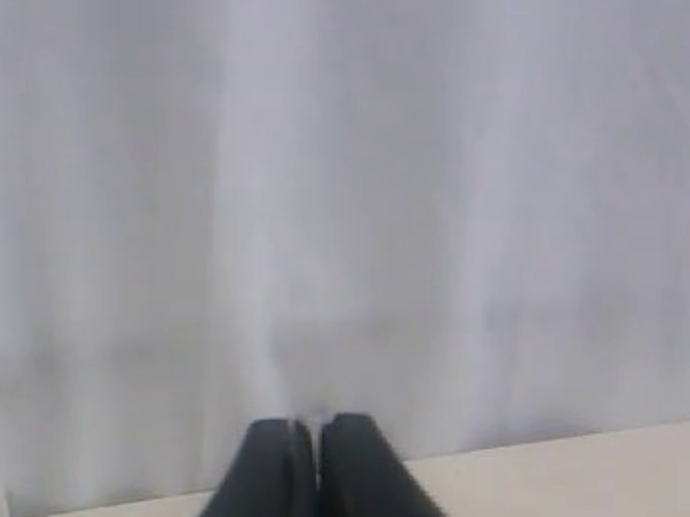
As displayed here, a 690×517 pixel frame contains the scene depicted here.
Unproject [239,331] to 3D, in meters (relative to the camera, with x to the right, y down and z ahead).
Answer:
(-0.072, 0.050, 0.663)

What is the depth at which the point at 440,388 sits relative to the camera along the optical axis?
0.744 m

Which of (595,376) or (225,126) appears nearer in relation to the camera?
(225,126)

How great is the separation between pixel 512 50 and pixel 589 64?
0.207 ft

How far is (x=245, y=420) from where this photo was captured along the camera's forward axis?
688 mm

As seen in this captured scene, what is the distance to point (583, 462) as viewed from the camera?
754mm

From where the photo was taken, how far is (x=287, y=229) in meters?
0.652

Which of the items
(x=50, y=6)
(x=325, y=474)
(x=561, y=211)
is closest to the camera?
(x=325, y=474)

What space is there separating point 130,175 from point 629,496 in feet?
1.376

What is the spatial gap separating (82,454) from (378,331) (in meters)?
0.223

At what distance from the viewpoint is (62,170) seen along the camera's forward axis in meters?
0.578

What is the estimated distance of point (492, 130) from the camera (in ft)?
2.232

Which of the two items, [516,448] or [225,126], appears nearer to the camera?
[225,126]

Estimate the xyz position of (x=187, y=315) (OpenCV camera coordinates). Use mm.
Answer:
(-104, 38, 644)

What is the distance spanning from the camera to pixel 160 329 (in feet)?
2.101

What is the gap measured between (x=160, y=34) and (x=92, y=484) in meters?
0.308

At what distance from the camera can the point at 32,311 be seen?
0.605 meters

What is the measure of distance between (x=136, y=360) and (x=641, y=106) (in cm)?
40.1

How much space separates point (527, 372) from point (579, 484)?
93 millimetres

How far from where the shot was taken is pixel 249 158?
0.622 metres

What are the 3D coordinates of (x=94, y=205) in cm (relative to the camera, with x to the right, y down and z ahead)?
(-15.3, -3.2, 59.3)

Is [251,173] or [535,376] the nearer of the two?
[251,173]

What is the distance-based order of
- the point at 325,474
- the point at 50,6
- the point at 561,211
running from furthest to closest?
the point at 561,211
the point at 50,6
the point at 325,474
